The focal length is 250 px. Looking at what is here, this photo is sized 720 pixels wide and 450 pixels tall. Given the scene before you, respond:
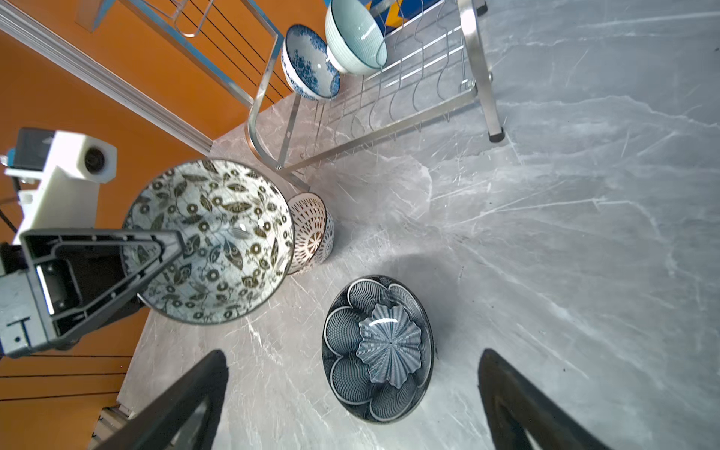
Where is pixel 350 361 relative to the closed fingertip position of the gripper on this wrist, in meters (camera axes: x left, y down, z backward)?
(0.003, 0.087, -0.167)

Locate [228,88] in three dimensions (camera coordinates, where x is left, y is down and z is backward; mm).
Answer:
(181, -179, -370)

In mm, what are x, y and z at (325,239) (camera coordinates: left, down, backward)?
(34, 23, -321)

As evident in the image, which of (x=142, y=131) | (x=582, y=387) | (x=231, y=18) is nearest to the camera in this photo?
(x=582, y=387)

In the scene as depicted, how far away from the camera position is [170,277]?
20.1cm

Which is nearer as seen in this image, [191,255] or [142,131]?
[191,255]

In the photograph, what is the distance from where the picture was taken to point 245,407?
1.177ft

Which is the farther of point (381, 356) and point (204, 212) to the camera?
point (381, 356)

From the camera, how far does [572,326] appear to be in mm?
206

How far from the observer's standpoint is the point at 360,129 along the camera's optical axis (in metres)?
0.453

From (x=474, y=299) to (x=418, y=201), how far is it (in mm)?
128

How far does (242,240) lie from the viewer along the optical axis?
224mm

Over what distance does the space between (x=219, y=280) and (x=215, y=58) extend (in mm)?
640

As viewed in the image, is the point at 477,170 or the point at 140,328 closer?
the point at 477,170

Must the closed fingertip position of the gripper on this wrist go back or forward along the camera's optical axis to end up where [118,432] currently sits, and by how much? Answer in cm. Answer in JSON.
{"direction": "back", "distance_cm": 3.6}

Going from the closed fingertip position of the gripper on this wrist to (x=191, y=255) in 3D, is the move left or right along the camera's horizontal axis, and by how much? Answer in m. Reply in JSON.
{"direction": "left", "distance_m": 0.135}

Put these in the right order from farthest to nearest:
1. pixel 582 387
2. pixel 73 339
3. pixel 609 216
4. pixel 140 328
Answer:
pixel 140 328, pixel 609 216, pixel 582 387, pixel 73 339

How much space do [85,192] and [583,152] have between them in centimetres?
44.7

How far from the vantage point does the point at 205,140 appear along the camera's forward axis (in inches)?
35.06

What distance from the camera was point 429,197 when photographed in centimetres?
32.2

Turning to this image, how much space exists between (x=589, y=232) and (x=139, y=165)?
3.244 feet

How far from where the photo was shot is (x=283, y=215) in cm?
21.8

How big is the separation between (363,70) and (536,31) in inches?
9.09

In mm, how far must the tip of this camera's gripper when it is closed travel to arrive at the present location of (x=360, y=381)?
183

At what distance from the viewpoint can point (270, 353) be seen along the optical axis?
37.0cm

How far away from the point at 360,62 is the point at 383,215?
0.715 ft

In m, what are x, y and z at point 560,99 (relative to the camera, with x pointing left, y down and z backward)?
(-0.229, -0.123, -0.277)
